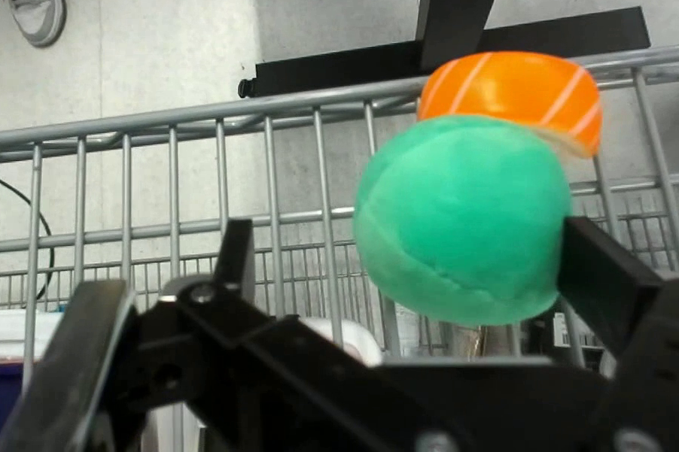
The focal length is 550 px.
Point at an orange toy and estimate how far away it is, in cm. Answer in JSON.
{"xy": [514, 94], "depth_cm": 17.5}
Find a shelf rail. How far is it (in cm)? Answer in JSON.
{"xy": [143, 128], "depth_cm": 22.1}
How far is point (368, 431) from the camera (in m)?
0.071
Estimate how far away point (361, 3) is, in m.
1.041
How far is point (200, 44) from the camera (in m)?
1.069
